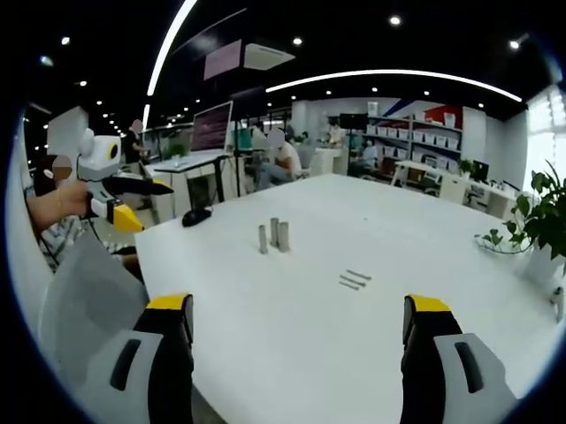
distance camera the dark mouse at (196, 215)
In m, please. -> around 0.523 m
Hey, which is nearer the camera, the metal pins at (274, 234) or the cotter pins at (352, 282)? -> the cotter pins
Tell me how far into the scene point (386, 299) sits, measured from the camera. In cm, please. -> around 26.5 cm
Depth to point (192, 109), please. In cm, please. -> around 437.4 cm
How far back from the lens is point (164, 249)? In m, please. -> around 0.384 m
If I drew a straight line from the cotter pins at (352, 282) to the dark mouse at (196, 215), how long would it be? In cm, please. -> around 47.0 cm
